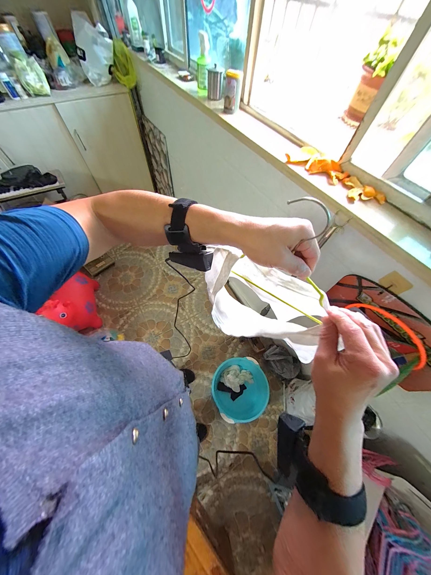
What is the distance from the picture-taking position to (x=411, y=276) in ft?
1.614

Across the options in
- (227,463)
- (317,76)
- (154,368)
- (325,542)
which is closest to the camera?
(325,542)

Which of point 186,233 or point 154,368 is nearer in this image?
point 186,233

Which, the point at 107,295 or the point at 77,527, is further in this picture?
the point at 107,295

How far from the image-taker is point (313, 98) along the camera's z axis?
4.812 feet

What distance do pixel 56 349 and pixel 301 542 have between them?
0.320 meters

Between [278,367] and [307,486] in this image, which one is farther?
[278,367]

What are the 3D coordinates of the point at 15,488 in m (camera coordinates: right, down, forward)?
(-0.113, 0.113, 0.106)

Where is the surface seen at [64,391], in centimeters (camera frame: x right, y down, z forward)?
(-13.0, 8.9, 16.0)

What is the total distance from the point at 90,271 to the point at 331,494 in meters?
1.866

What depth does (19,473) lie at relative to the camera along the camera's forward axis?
0.368 ft

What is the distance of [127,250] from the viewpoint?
1.836 meters

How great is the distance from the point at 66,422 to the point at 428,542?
3.249 feet

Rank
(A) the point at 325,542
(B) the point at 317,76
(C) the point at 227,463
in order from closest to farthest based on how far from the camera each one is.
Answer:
(A) the point at 325,542
(C) the point at 227,463
(B) the point at 317,76

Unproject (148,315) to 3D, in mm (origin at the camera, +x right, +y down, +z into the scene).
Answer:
(-542, 227, 1512)

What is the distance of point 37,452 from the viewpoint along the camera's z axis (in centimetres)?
12.7

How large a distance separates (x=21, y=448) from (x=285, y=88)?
2.132 m

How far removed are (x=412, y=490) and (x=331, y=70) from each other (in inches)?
94.20

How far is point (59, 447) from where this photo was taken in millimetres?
139

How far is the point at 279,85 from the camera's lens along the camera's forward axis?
1347 mm

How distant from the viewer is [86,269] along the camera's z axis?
1577 mm

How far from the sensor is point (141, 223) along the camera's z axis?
258 mm

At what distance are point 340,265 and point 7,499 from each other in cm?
79.5
